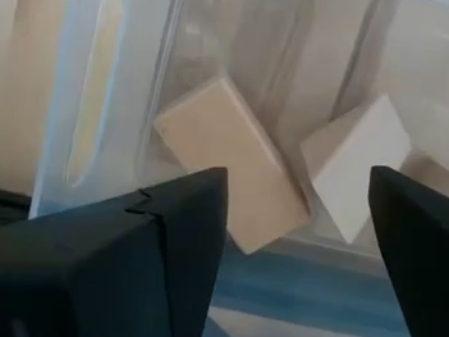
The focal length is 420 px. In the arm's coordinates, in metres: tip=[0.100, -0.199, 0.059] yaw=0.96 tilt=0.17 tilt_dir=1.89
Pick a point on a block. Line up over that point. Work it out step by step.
Block: at (210, 130)
Going straight down, the gripper lands at: (268, 124)
Error right in the image ≈ -0.025 m
Error up in the image ≈ 0.004 m
Image right, in the arm's axes = (cos(yaw), sin(yaw)) = (cos(0.96), sin(0.96)) = (0.574, 0.819)
Image up, in the arm's axes = (-sin(yaw), cos(yaw)) = (-0.819, 0.574)
Move = error right × image right + error up × image up = -0.025 × (0.574, 0.819) + 0.004 × (-0.819, 0.574) = (-0.018, -0.018) m
New position = tip + move = (0.100, -0.199) + (-0.018, -0.018) = (0.082, -0.217) m
Distance to move = √((-0.018)² + (-0.018)²) = 0.025 m
Already lined up (within 0.02 m)? 0.025 ≥ 0.02, so no
